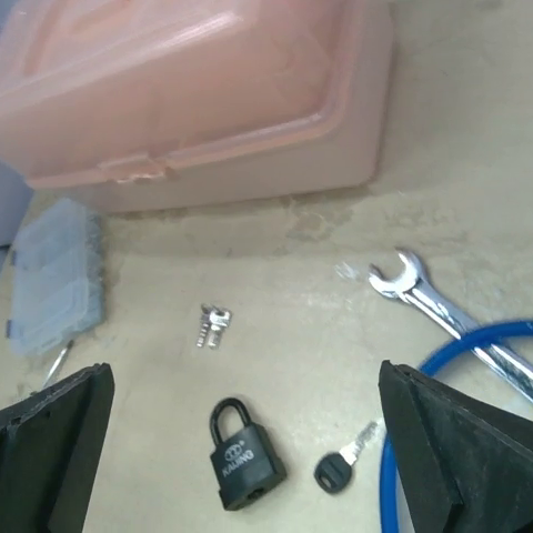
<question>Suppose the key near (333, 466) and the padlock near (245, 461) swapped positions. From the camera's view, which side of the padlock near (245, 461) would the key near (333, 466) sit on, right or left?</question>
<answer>left</answer>
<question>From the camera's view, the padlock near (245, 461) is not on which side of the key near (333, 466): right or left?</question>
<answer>right</answer>
